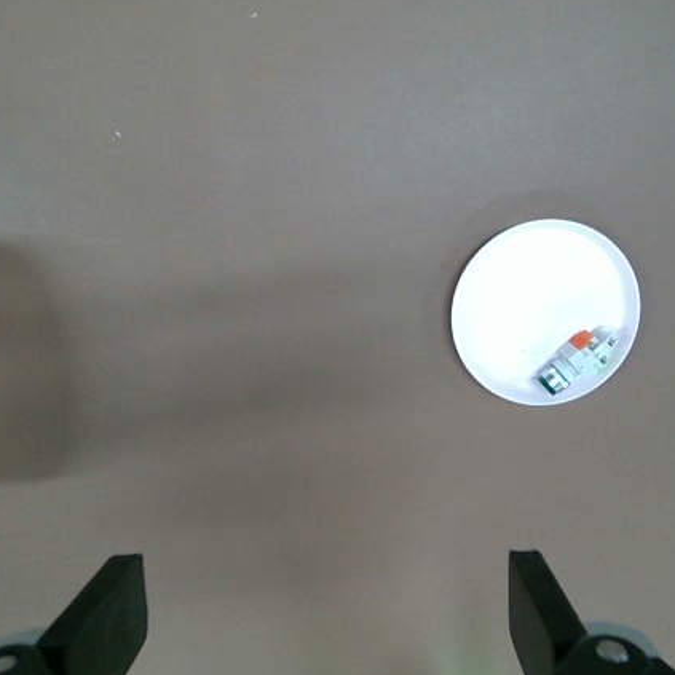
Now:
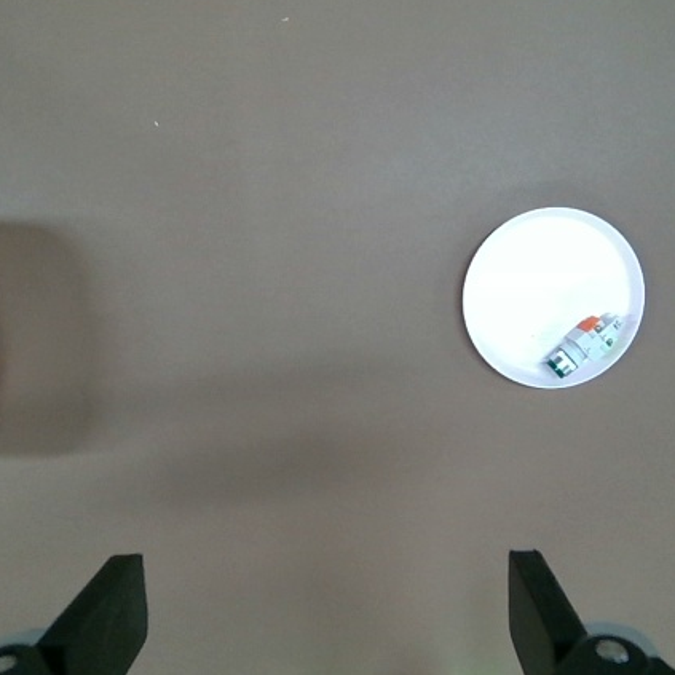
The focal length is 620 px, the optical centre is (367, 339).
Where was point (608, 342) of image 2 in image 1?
[602, 359]
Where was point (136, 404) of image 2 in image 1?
[114, 428]
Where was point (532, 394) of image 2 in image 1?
[523, 411]
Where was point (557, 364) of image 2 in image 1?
[549, 381]
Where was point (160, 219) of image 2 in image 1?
[128, 236]
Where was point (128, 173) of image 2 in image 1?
[90, 187]
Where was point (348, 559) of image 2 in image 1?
[338, 573]
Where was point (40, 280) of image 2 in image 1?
[4, 302]
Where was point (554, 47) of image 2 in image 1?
[549, 42]
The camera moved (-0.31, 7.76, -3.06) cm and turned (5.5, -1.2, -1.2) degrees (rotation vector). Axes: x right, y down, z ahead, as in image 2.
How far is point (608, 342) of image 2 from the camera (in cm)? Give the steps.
Match in image 1: (602, 359)
Lens distortion: small
Without the rotation = (602, 359) rotated by (-5.5, 1.2, 1.2) degrees = (618, 425)
Disparity in y = 425 - 342 = 83 px
Pixels from centre = 425 - 339 = 86 px
Depth = (focal length · move down - pixels from centre · move ahead) / disparity = (620 · 7.76 - 86 · (-3.06)) / 83 = (4811.2 - (-263.16)) / 83 = 5074.36 / 83 = 61.1 cm
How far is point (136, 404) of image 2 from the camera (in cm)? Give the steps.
Match in image 1: (114, 428)
Lens distortion: small
Without the rotation = (114, 428) rotated by (-5.5, 1.2, 1.2) degrees = (122, 483)
Disparity in y = 483 - 404 = 79 px
Pixels from centre = 483 - 339 = 144 px
Depth = (focal length · move down - pixels from centre · move ahead) / disparity = (620 · 7.76 - 144 · (-3.06)) / 79 = (4811.2 - (-440.64)) / 79 = 5251.84 / 79 = 66.5 cm
